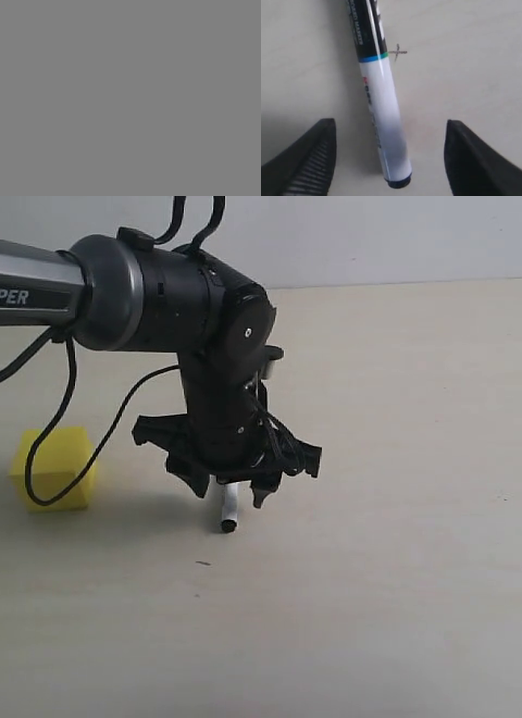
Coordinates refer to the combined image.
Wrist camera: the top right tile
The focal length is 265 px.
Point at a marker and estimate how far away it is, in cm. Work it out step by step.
Location: (374, 65)
Edge pixels: (360, 70), (390, 64)
Size in the image = sqrt((390 - 360)^2 + (70 - 64)^2) = 31 px
Physical size ≈ 1.5 cm
Depth = focal length * physical size / size in the image = 265 * 1.5 / 31 = 12.8 cm
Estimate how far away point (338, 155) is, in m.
0.15
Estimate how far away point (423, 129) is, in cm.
14.7
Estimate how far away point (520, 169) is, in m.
0.08
